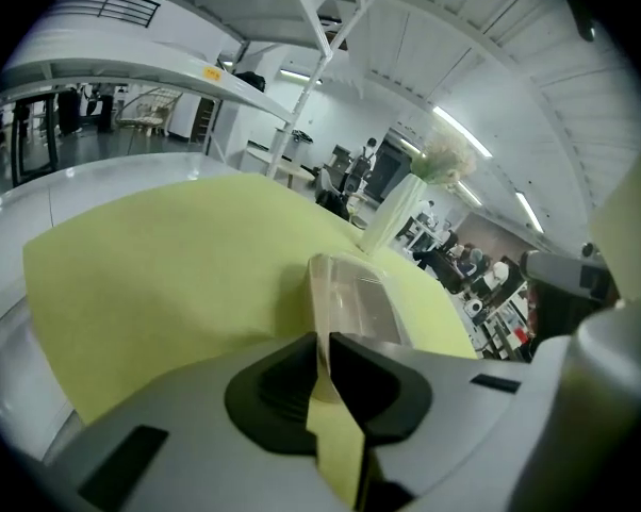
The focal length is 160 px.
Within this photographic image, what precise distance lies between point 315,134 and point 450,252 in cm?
523.8

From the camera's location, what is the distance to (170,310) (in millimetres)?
111

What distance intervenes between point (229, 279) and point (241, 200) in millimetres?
220

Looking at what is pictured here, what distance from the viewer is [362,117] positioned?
3.383 m

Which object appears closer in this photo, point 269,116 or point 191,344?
point 191,344

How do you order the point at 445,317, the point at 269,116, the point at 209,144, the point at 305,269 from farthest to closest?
the point at 269,116, the point at 209,144, the point at 445,317, the point at 305,269

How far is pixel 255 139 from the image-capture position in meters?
4.065

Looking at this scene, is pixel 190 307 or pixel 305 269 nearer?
pixel 190 307

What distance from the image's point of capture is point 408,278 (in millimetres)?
435

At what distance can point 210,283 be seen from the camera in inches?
6.05

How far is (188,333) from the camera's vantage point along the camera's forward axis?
0.352 ft

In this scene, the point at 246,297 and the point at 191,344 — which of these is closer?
the point at 191,344

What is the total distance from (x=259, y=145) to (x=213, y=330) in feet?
18.267

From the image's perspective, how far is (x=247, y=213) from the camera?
29.3 cm

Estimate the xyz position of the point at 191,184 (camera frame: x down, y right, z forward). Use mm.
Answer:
(-151, -271, 267)

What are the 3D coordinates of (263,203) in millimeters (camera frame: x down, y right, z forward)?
(-124, -134, 357)

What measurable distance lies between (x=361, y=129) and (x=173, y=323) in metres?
4.973

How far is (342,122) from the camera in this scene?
3.545 meters

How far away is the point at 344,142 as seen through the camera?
3.768 meters

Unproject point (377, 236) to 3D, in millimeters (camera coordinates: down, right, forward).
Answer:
(-46, 137, 375)

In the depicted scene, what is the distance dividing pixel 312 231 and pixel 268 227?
108mm

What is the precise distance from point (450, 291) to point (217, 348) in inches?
118.59

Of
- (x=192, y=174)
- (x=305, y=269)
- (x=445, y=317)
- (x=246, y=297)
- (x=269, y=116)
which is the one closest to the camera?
(x=246, y=297)
